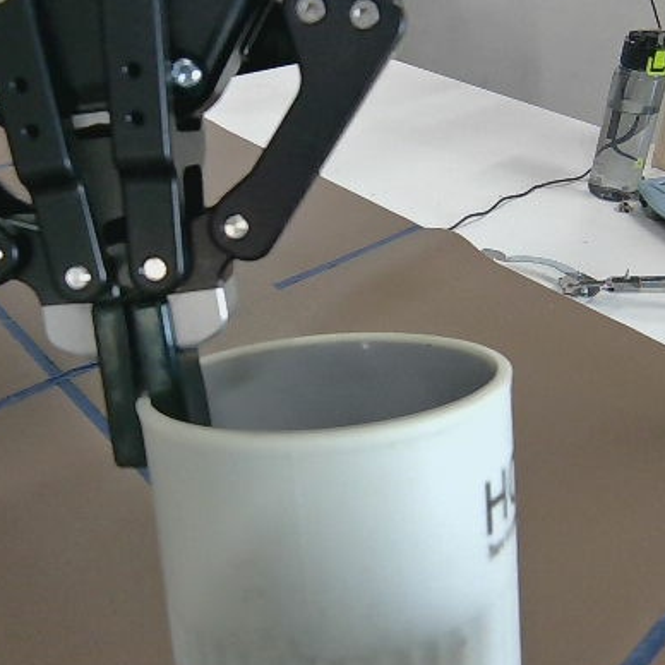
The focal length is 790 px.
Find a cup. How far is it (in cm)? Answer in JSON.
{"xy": [336, 518], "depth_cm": 15.5}
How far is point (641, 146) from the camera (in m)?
1.091
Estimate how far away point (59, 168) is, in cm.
17.5
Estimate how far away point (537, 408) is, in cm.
57.8
